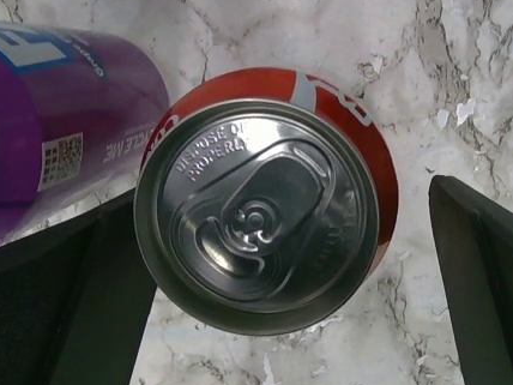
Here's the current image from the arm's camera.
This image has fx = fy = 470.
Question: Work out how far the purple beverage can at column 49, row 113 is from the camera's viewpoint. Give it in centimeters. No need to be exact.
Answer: 12 cm

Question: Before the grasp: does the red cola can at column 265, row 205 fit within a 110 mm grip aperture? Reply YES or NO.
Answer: YES

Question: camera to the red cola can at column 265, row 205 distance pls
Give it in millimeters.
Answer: 103 mm

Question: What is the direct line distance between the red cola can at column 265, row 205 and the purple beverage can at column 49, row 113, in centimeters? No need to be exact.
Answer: 7 cm

